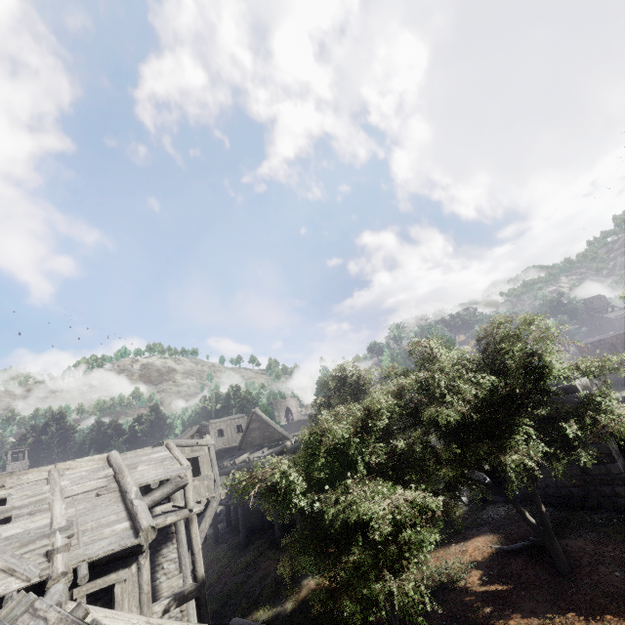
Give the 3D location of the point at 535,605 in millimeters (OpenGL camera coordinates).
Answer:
(6711, -8826, -9398)

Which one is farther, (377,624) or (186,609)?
(186,609)

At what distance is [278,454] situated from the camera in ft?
79.4

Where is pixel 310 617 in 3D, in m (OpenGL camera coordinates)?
(-0.10, -13.07, -13.38)

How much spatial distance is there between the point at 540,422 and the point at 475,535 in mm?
6710

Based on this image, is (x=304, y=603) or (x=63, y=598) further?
(x=304, y=603)

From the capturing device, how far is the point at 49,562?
8719 millimetres

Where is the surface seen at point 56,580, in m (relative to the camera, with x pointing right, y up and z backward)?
(-6.72, -7.03, -8.20)

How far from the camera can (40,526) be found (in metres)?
10.0

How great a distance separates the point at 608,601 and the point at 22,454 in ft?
329

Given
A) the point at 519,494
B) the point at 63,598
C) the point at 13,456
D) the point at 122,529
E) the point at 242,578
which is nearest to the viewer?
the point at 63,598

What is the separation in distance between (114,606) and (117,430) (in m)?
83.8

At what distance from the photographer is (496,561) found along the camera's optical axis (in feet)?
38.9

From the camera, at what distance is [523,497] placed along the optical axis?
15.2 m

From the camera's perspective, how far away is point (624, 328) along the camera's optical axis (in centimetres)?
7350

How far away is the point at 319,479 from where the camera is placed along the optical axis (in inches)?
401

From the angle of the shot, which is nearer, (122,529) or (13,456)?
(122,529)

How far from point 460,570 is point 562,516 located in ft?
15.7

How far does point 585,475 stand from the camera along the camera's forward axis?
13617 millimetres

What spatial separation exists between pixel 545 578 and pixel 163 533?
1511cm

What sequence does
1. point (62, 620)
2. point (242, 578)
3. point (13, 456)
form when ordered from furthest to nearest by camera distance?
point (13, 456) > point (242, 578) > point (62, 620)

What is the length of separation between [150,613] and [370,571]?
770 centimetres

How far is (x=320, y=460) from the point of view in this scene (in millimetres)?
8906
